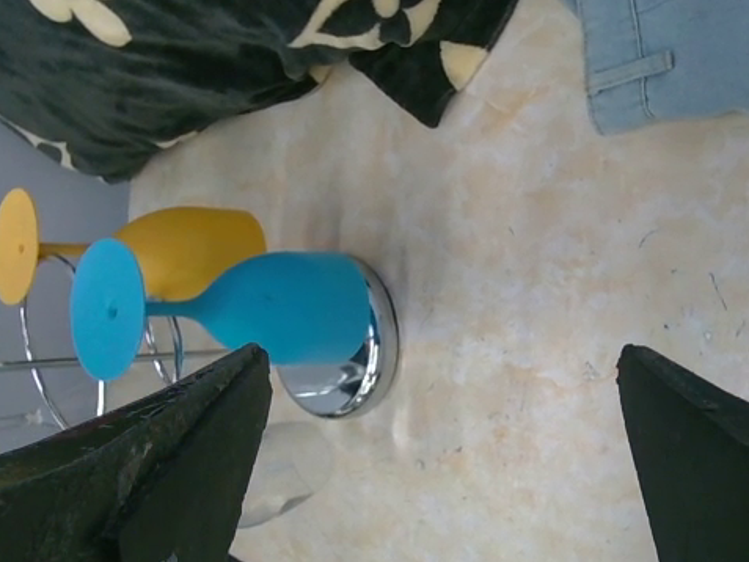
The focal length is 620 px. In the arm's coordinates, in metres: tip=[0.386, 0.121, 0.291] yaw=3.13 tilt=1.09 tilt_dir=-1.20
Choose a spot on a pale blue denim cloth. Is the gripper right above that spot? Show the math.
Pale blue denim cloth: pixel (719, 3)
Spot straight below the gripper: (713, 340)
Offset right in the image ≈ 0.018 m
Offset up in the image ≈ 0.193 m
Image right, in the arm's axes = (cos(yaw), sin(yaw)) = (cos(3.13), sin(3.13)) = (-1.000, 0.012)
Image up, in the arm's axes = (-sin(yaw), cos(yaw)) = (-0.012, -1.000)
Move = offset right × image right + offset up × image up = 0.018 × (-1.000, 0.012) + 0.193 × (-0.012, -1.000) = (-0.020, -0.193) m
Goal = tip + move = (0.386, 0.121) + (-0.020, -0.193) = (0.366, -0.072) m
Length of the move = √((-0.020)² + (-0.193)²) = 0.194 m
Lined up (within 0.02 m)? 0.194 ≥ 0.02, so no
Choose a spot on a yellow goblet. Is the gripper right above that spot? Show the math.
Yellow goblet: pixel (186, 247)
Spot straight below the gripper: (713, 340)
Offset right in the image ≈ -0.338 m
Offset up in the image ≈ 0.065 m
Image right, in the arm's axes = (cos(yaw), sin(yaw)) = (cos(3.13), sin(3.13)) = (-1.000, 0.012)
Image up, in the arm's axes = (-sin(yaw), cos(yaw)) = (-0.012, -1.000)
Move = offset right × image right + offset up × image up = -0.338 × (-1.000, 0.012) + 0.065 × (-0.012, -1.000) = (0.337, -0.069) m
Goal = tip + move = (0.386, 0.121) + (0.337, -0.069) = (0.723, 0.052) m
Length of the move = √(0.337² + (-0.069)²) = 0.344 m
Lined up (within 0.02 m)? 0.344 ≥ 0.02, so no
